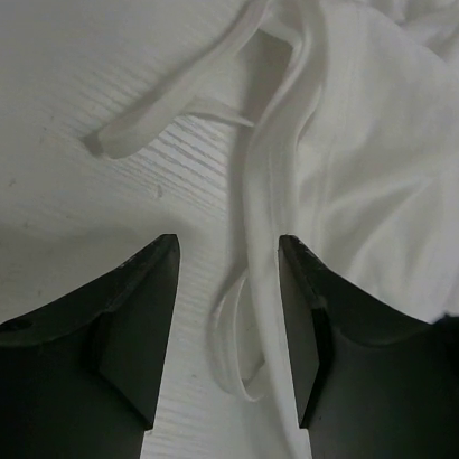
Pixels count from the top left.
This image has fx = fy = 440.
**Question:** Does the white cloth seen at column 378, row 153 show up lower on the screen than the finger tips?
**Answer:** no

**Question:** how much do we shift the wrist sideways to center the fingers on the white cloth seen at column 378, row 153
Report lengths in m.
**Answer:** 0.068 meters right

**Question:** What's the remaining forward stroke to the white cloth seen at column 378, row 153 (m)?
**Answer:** around 0.059 meters

